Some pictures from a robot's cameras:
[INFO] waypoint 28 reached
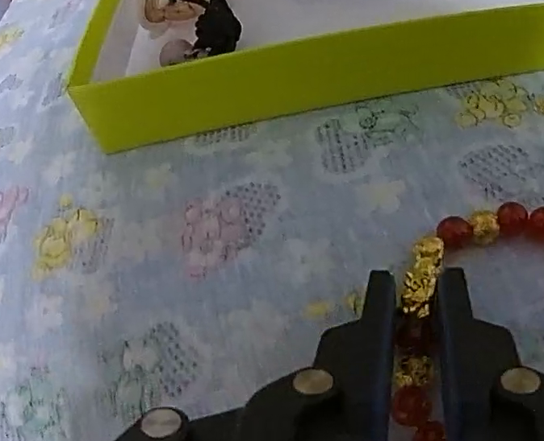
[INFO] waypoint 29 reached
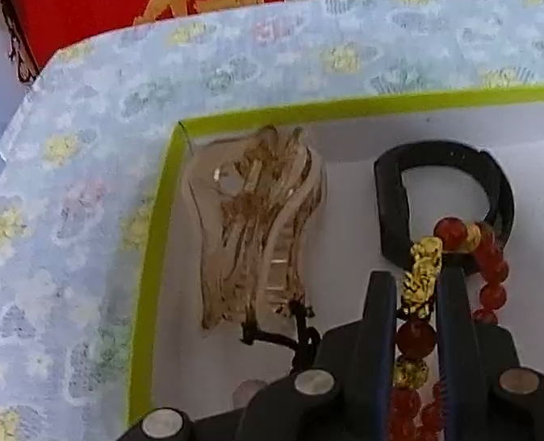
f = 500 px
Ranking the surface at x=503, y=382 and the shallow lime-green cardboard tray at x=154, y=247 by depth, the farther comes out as the shallow lime-green cardboard tray at x=154, y=247.
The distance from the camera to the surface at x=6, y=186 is 252 mm.
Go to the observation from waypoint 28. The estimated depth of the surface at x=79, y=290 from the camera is 155 mm.
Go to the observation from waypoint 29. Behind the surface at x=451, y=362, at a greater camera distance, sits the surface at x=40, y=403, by 89 mm.
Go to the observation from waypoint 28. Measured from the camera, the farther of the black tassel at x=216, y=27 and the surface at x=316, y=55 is the black tassel at x=216, y=27.
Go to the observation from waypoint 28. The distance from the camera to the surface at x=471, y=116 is 155 mm.
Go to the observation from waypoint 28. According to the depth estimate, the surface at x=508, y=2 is 182 mm from the camera.
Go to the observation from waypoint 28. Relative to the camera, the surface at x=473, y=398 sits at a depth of 75 mm.
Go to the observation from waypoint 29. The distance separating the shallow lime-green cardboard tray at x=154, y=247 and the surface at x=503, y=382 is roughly 127 mm.
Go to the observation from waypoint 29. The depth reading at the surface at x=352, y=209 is 202 mm.
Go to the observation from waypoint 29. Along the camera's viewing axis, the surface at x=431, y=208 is 195 mm out.
